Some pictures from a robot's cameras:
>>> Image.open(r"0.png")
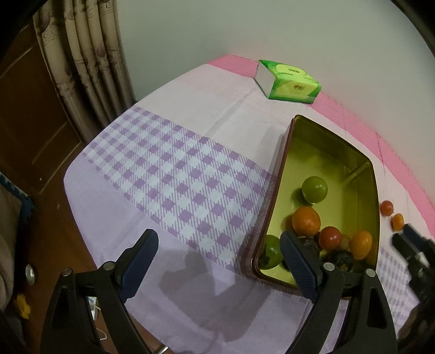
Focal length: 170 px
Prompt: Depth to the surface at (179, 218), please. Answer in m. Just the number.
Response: 0.186

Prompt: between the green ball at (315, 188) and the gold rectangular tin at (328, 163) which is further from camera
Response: gold rectangular tin

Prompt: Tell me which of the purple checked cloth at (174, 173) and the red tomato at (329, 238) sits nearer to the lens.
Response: red tomato

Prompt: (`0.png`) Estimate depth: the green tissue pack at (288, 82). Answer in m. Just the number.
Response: 0.278

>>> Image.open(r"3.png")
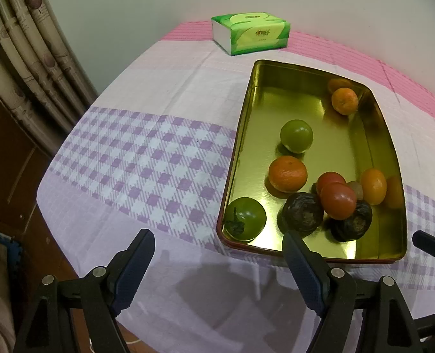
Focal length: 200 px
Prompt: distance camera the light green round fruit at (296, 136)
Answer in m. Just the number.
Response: 0.187

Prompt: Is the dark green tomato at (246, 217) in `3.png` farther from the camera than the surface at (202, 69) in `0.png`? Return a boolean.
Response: False

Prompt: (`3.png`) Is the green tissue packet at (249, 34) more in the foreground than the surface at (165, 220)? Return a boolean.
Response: False

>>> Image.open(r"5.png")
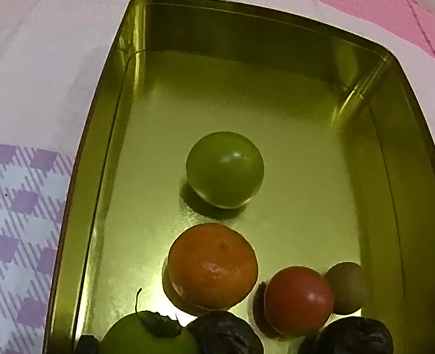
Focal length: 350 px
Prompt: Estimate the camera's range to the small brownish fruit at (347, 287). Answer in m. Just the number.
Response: 0.150

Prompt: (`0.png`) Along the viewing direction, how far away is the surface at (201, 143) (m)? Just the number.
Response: 0.237

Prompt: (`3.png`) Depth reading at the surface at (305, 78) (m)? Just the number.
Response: 0.232

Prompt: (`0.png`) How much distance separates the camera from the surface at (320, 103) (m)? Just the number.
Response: 0.351

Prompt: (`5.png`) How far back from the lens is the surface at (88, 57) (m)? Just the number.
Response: 0.221

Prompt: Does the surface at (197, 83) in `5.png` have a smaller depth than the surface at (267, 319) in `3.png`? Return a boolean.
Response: False

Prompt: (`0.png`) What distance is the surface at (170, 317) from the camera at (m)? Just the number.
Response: 0.131

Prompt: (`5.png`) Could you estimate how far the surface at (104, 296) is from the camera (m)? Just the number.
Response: 0.144

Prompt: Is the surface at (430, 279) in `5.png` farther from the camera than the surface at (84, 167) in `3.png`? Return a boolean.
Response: False

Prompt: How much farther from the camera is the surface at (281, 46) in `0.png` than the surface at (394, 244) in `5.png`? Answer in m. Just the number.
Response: 0.153

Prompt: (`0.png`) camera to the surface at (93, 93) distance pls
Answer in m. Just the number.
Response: 0.614

